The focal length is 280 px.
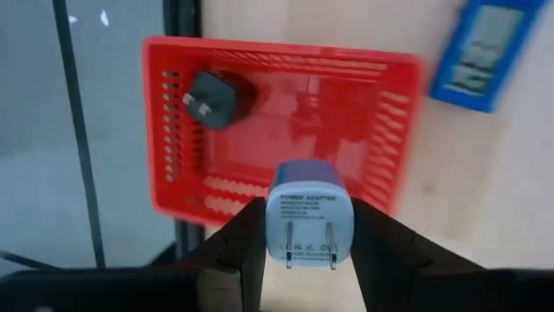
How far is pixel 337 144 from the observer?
194 mm

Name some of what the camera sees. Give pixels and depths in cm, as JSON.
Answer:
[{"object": "black adapter", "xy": [214, 98], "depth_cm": 17.4}]

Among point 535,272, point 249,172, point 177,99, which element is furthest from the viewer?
point 249,172

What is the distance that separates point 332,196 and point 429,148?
0.419 feet

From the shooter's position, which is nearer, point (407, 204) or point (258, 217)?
point (258, 217)

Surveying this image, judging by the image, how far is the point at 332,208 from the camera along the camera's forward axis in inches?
3.31

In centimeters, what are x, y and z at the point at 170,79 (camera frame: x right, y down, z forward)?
(-6.5, -4.8, 16.7)

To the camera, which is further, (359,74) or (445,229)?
(445,229)

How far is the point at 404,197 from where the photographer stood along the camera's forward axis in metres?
0.192

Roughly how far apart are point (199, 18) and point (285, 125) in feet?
0.307

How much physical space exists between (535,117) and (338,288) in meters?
0.176

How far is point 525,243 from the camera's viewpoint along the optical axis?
180 mm

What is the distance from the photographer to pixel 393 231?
7.6 cm

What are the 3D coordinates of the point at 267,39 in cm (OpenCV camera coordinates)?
(-0.8, -8.0, 18.6)

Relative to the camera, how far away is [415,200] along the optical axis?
0.190 m

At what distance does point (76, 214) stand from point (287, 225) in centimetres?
165.8

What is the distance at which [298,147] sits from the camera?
202 millimetres

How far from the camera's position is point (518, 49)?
144mm
